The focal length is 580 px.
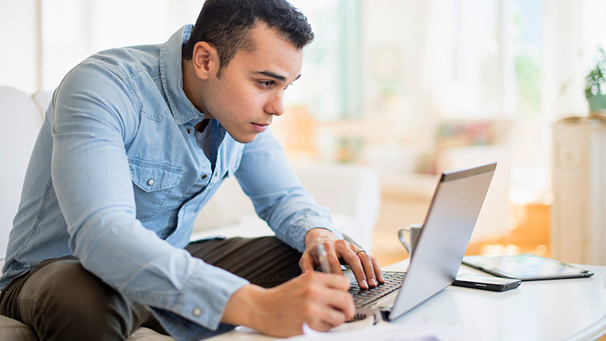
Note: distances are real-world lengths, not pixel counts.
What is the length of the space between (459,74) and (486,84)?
0.30 m

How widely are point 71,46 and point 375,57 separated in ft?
12.7

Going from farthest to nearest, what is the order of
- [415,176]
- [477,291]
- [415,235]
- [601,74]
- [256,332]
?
1. [415,176]
2. [601,74]
3. [415,235]
4. [477,291]
5. [256,332]

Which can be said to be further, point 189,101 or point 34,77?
point 34,77

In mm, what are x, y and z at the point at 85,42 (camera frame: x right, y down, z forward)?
(-996, -587, 2670)

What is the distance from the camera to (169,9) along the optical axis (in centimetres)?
311

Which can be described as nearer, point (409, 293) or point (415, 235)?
point (409, 293)

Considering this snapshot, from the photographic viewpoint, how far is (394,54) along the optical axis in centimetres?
591

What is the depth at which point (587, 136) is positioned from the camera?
2.34m

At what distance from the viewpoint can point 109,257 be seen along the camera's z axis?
785 millimetres

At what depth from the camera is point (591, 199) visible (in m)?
2.34

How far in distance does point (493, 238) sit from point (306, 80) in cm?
338

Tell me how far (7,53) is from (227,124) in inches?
61.2

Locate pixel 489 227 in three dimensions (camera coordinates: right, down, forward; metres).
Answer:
(1.13, 0.35, 3.54)

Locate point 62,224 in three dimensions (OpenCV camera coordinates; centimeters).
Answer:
(-44, 10, 106)

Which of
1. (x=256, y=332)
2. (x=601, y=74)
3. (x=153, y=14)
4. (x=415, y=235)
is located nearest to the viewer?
(x=256, y=332)

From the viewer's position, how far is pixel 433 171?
3.83 meters

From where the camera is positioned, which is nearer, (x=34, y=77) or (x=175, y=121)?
(x=175, y=121)

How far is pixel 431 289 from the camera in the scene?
916 millimetres

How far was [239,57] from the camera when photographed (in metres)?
1.08

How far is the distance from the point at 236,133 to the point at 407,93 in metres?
4.92

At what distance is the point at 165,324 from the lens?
0.78 m

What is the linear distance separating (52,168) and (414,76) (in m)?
5.23
